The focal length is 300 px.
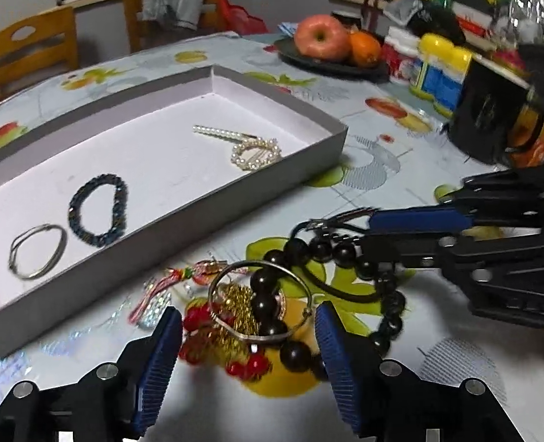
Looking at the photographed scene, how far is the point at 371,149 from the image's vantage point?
284mm

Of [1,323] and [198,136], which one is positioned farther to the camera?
[198,136]

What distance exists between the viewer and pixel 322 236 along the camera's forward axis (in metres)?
0.184

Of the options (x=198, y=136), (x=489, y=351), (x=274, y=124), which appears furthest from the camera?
(x=274, y=124)

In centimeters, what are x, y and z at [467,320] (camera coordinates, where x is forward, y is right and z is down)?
(15.6, 12.5, 6.0)

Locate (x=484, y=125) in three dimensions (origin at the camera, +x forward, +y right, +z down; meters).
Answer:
(0.276, 0.247, -0.113)

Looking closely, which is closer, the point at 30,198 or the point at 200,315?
the point at 200,315

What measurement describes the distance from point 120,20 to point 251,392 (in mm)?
1358

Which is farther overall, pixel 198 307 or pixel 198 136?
pixel 198 136

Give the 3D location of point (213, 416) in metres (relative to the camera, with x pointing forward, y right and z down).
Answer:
(0.112, -0.025, 0.087)

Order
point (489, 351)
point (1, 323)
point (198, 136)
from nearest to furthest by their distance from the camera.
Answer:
1. point (1, 323)
2. point (489, 351)
3. point (198, 136)

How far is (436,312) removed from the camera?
0.160 metres

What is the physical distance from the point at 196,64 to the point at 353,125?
0.285 m

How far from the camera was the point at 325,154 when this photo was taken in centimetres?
22.4

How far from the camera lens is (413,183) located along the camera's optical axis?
0.822ft

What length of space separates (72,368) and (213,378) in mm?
74

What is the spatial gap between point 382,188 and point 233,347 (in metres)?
0.176

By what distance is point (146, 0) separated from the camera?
824mm

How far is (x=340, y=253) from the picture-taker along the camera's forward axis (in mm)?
175

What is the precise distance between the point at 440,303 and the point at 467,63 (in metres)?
0.359

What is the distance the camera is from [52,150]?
233 millimetres

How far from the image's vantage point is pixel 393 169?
0.262 m

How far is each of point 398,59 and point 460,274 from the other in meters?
0.472
